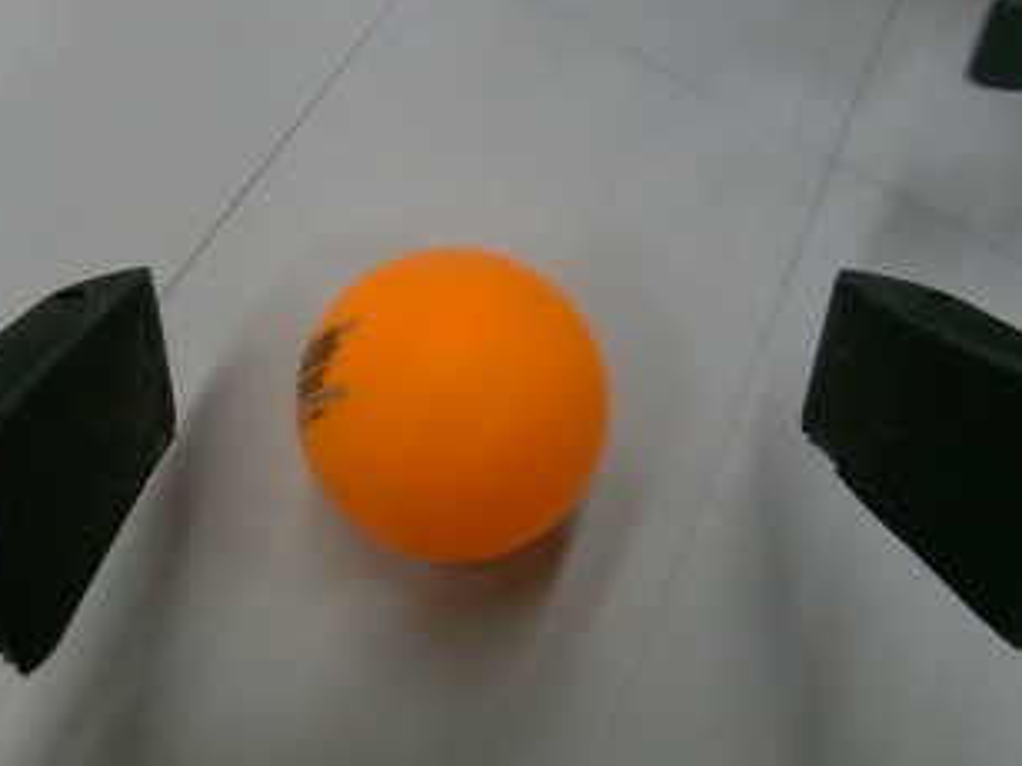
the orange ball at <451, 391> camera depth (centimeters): 8
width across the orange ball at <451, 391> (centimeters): 4
